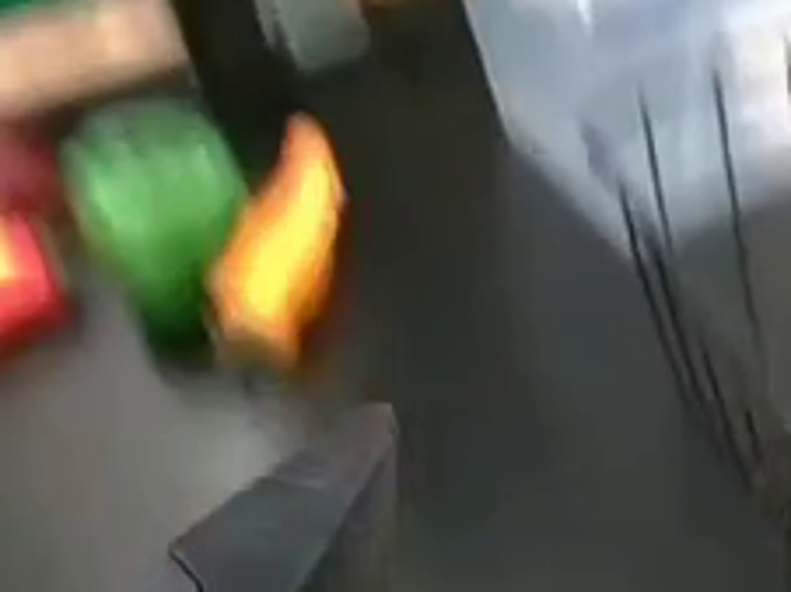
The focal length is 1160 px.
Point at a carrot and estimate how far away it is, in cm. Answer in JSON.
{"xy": [267, 274], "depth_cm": 50.5}
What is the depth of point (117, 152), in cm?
51.8
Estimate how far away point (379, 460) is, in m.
0.10
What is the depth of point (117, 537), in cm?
44.2
